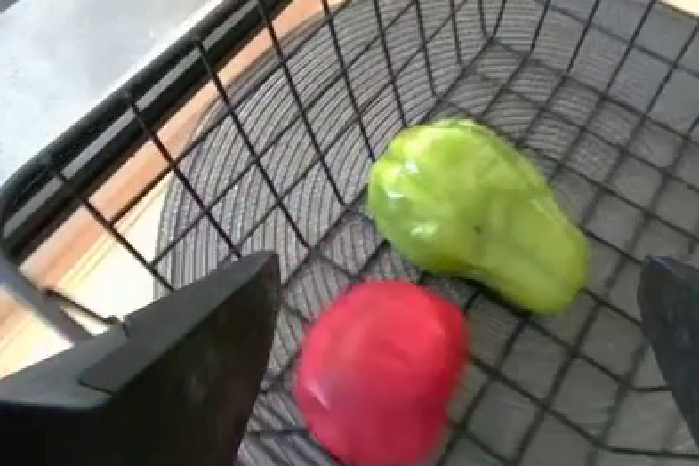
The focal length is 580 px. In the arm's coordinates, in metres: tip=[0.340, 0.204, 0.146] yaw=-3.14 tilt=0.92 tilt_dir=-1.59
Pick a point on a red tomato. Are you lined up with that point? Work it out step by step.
Red tomato: pixel (379, 365)
Spot straight below the gripper: (443, 403)
Gap right in the image ≈ -0.022 m
Gap up in the image ≈ 0.010 m
Image right, in the arm's axes = (cos(yaw), sin(yaw)) = (cos(-3.14), sin(-3.14)) = (-1.000, -0.002)
Image up, in the arm's axes = (-sin(yaw), cos(yaw)) = (0.002, -1.000)
Move = gap right * image right + gap up * image up = -0.022 * (-1.000, -0.002) + 0.010 * (0.002, -1.000) = (0.022, -0.010) m
Target = tip + move = (0.340, 0.204) + (0.022, -0.010) = (0.362, 0.194) m
Distance to move = sqrt(0.022^2 + (-0.010)^2) = 0.024 m
Lined up (within 0.02 m)? 0.024 >= 0.02, so no
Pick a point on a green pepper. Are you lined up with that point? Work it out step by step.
Green pepper: pixel (481, 217)
Spot straight below the gripper: (443, 403)
Gap right in the image ≈ 0.016 m
Gap up in the image ≈ 0.071 m
Image right, in the arm's axes = (cos(yaw), sin(yaw)) = (cos(-3.14), sin(-3.14)) = (-1.000, -0.002)
Image up, in the arm's axes = (-sin(yaw), cos(yaw)) = (0.002, -1.000)
Move = gap right * image right + gap up * image up = 0.016 * (-1.000, -0.002) + 0.071 * (0.002, -1.000) = (-0.016, -0.071) m
Target = tip + move = (0.340, 0.204) + (-0.016, -0.071) = (0.324, 0.133) m
Distance to move = sqrt((-0.016)^2 + (-0.071)^2) = 0.073 m
Lined up (within 0.02 m)? 0.073 >= 0.02, so no
